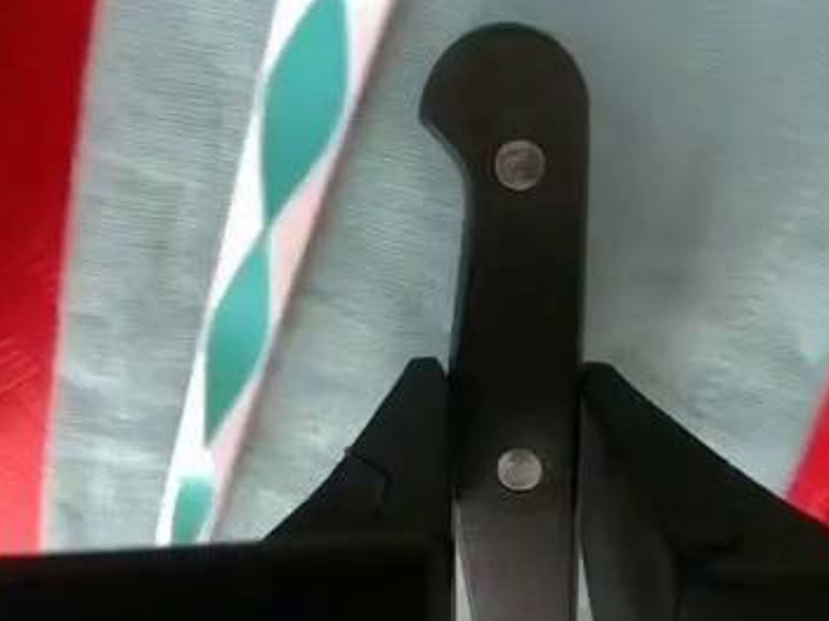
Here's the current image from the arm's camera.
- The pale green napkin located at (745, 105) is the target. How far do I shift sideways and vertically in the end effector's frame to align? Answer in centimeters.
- To line the gripper up with the pale green napkin located at (745, 105) in its own frame, it should move 2.9 cm to the right and 4.1 cm up.
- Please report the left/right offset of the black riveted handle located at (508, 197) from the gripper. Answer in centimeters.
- For the black riveted handle located at (508, 197): 0.4 cm to the left.
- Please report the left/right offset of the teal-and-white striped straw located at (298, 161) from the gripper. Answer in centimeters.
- For the teal-and-white striped straw located at (298, 161): 3.5 cm to the left.
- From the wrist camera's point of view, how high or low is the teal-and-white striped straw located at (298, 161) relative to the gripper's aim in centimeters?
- 3.2 cm up in the wrist view.
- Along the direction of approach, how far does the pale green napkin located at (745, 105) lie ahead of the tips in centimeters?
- 1.3 cm ahead.
